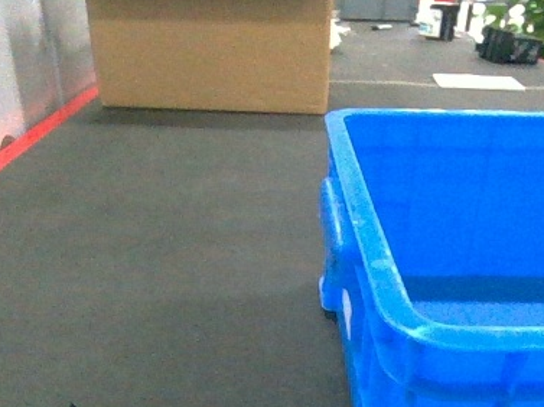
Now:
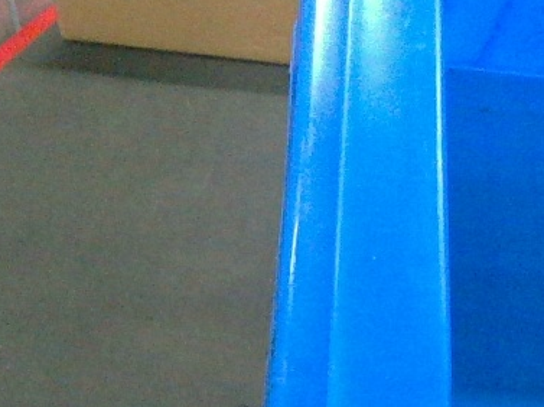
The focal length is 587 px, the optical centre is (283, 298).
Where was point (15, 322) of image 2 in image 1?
[111, 247]
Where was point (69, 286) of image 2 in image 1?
[146, 230]
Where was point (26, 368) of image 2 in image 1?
[127, 267]
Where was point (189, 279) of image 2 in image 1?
[235, 223]
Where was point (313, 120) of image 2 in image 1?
moved
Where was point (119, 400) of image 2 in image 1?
[199, 279]
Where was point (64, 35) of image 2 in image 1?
[103, 103]
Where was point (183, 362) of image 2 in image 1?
[242, 261]
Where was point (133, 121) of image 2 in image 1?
[170, 149]
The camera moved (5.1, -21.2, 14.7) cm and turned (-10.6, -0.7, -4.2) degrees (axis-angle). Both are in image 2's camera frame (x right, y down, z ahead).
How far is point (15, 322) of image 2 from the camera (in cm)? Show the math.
Same point in image 1: (111, 247)
Lens distortion: small
With the camera's turn undone = (111, 247) rotated by (10.6, 0.7, 4.2) degrees = (121, 122)
Parallax in y = 122 - 322 = -200 px
Pixels from centre = 122 - 298 = -176 px
Depth = (focal length * move down - pixels from centre * move ahead) / parallax = (587 * (-21.2) - (-176) * 14.7) / (-200) = (-12444.4 - (-2587.2)) / (-200) = -9857.2 / (-200) = 49.3 cm
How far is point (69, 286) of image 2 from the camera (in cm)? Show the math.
Same point in image 1: (146, 230)
Lens distortion: small
With the camera's turn undone = (146, 230) rotated by (10.6, 0.7, 4.2) degrees = (158, 106)
Parallax in y = 106 - 286 = -180 px
Pixels from centre = 106 - 298 = -192 px
Depth = (focal length * move down - pixels from centre * move ahead) / parallax = (587 * (-21.2) - (-192) * 14.7) / (-180) = (-12444.4 - (-2822.4)) / (-180) = -9622 / (-180) = 53.5 cm
